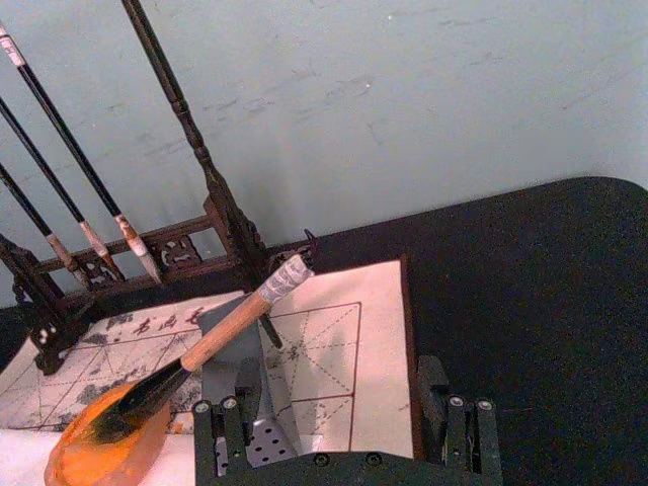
Operator: Point (301, 247) and point (292, 323): which is further from the camera?
Robot: point (301, 247)
Operator: In this picture, how far from the camera is point (626, 213) in inches? Digits only.
Robot: 13.6
Operator: Range to point (568, 271) in inches? Digits only.
Robot: 12.3
Operator: Length of the straight line joining point (626, 213) and point (410, 217) in inches? Digits only.
Robot: 7.9
Operator: Say the depth of point (410, 217). Use inches. Digits only.
Robot: 18.1
